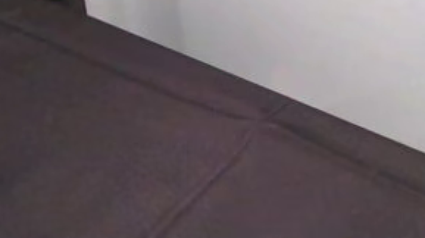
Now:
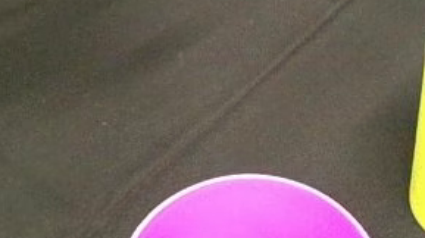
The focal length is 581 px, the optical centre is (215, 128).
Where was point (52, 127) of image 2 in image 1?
out of view
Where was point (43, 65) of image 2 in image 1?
out of view
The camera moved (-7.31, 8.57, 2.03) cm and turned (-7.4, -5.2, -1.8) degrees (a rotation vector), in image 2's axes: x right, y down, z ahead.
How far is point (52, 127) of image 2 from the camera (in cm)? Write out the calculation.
In image 1: out of view, so can't triangulate
Estimated depth ≈ 28.9 cm
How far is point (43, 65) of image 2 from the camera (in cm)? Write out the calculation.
In image 1: out of view, so can't triangulate
Estimated depth ≈ 32.1 cm
